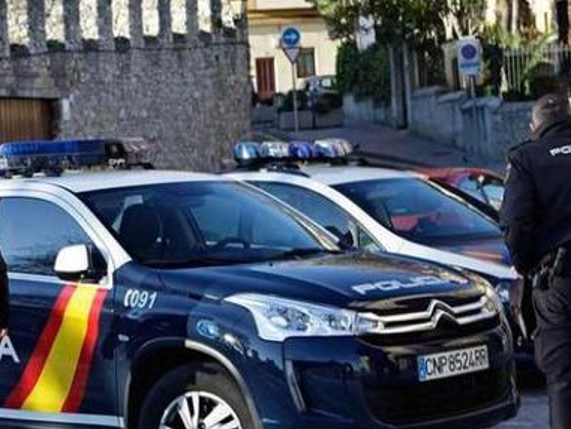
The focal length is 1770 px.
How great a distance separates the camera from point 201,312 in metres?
8.58

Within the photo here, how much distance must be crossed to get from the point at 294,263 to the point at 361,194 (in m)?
4.59

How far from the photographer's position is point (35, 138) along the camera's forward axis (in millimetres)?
33884

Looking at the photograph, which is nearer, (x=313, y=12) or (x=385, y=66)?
(x=385, y=66)

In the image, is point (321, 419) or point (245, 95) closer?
point (321, 419)

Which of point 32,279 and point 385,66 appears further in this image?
point 385,66

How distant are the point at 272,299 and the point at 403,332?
2.13 feet

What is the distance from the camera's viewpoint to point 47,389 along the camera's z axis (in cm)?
933

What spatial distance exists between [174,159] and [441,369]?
2964 cm

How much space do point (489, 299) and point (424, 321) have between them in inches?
24.8

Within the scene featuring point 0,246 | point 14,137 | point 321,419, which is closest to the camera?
point 321,419

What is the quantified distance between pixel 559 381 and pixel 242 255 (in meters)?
2.09

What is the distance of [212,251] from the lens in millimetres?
9430

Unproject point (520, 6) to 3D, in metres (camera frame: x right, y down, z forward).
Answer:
(5.97, -5.27, 44.86)

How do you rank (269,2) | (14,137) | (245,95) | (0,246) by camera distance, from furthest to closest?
(269,2) → (245,95) → (14,137) → (0,246)

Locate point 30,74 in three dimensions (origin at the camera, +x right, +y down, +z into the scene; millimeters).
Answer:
(-4799, -2639, 33243)

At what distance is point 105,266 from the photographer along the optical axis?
363 inches

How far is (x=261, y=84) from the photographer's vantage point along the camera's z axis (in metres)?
74.2

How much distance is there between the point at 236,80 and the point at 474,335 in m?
31.2

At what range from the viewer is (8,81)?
1284 inches

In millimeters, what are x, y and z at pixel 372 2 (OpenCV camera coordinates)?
(2374, -5793, 48261)

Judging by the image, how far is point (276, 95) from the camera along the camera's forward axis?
2584 inches

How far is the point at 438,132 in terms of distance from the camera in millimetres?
48073
